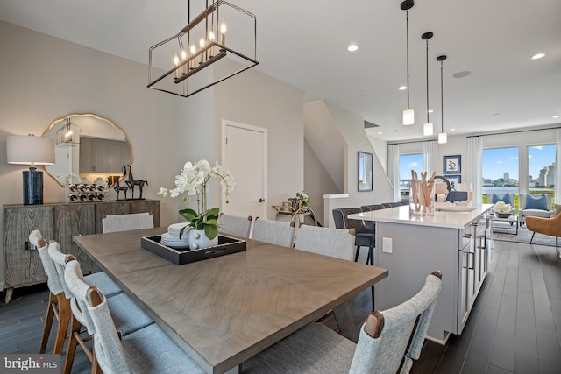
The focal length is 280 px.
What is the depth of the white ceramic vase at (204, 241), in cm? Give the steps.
Edges: (188, 239), (218, 239)
Actual size ~ 17.9 cm
Size in pixels = 218 - 188 = 30 px
Depth = focal length * actual size / size in pixels = 280 * 17.9 / 30 = 167.1 cm
